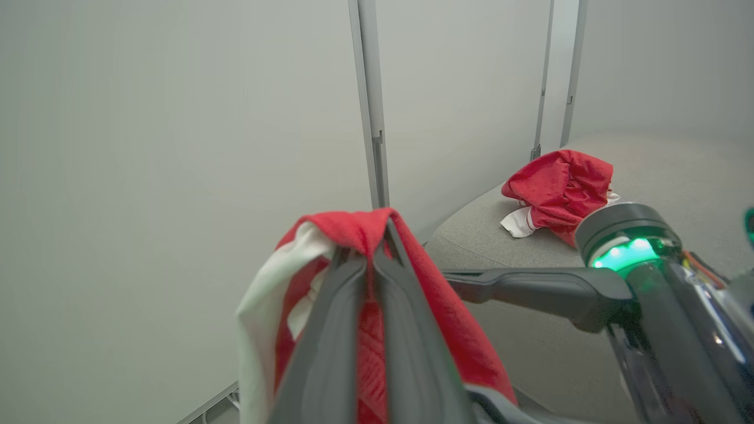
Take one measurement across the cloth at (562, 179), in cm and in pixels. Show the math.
Physical span ≈ 13.6 cm
Edges: (554, 232), (567, 150)
Apparent span = sqrt((567 - 554)^2 + (232 - 150)^2) = 83 px
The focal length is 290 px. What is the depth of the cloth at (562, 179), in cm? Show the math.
Depth = focal length * physical span / apparent span = 290 * 13.6 / 83 = 47.5 cm
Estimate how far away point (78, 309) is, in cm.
40.2
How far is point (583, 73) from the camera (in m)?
1.278
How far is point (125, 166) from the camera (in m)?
0.406
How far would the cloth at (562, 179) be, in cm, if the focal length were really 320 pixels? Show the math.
Depth = focal length * physical span / apparent span = 320 * 13.6 / 83 = 52.4 cm
